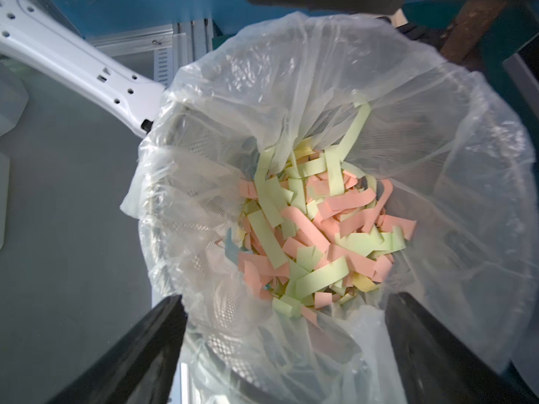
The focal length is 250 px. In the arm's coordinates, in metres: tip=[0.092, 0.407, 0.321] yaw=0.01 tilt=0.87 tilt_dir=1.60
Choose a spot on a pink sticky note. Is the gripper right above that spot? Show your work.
Pink sticky note: at (290, 213)
Going straight down, the gripper lands at: (286, 291)
Gap right in the picture ~ 0.005 m
Gap up in the picture ~ 0.085 m
Picture right, in the arm's axes = (cos(yaw), sin(yaw)) = (cos(0.01), sin(0.01)) = (1.000, 0.010)
Picture up, in the arm's axes = (-sin(yaw), cos(yaw)) = (-0.010, 1.000)
Move = gap right * picture right + gap up * picture up = 0.005 * (1.000, 0.010) + 0.085 * (-0.010, 1.000) = (0.004, 0.085) m
Target = tip + move = (0.092, 0.407) + (0.004, 0.085) = (0.096, 0.492) m
Distance to move = sqrt(0.004**2 + 0.085**2) = 0.085 m
Lined up (within 0.02 m)? 0.085 >= 0.02, so no
